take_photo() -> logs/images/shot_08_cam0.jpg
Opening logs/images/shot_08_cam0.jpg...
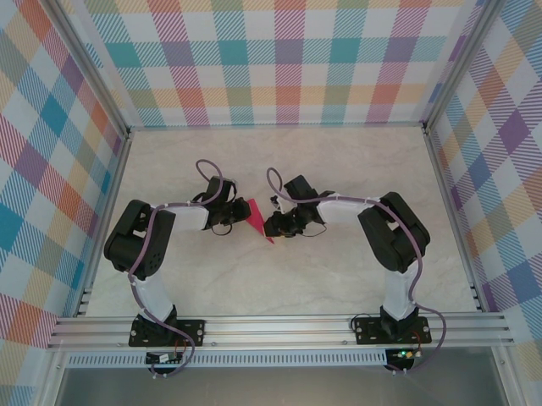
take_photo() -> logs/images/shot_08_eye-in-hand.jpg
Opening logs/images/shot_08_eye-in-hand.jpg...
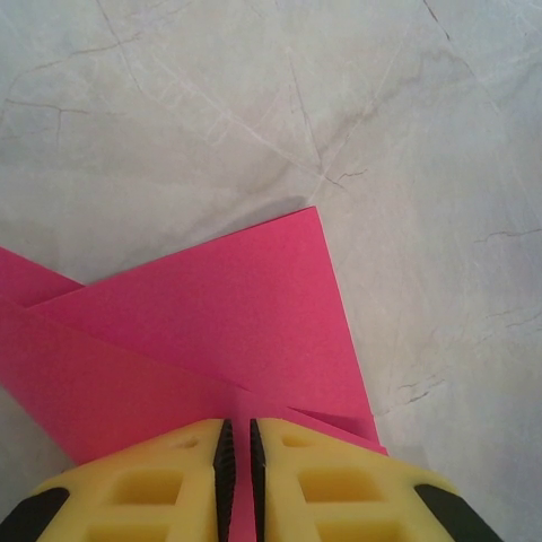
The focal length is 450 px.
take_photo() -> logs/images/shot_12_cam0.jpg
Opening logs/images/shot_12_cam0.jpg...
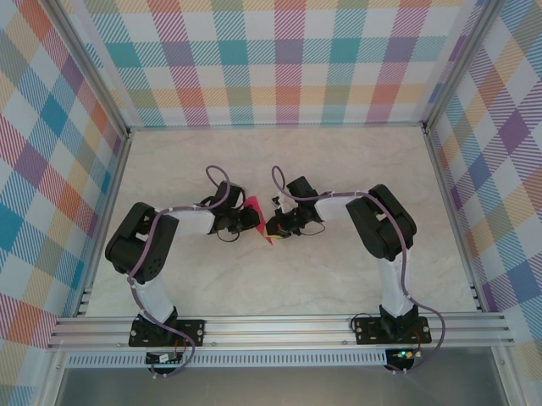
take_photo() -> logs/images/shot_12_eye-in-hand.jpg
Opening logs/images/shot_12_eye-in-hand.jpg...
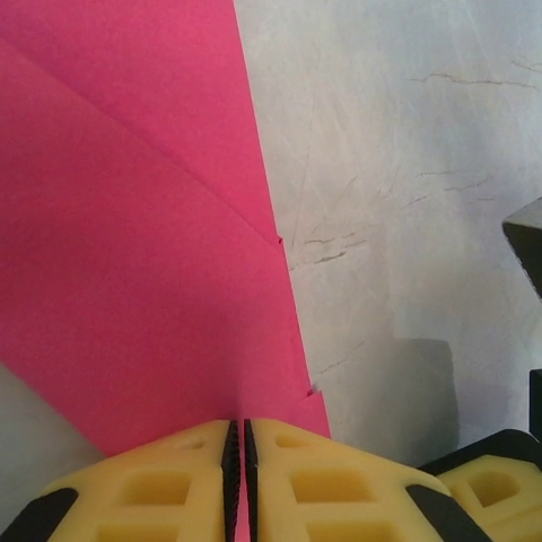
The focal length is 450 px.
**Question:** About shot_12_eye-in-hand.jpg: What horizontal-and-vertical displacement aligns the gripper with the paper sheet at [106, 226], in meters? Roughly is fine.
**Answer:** left by 0.02 metres; up by 0.05 metres

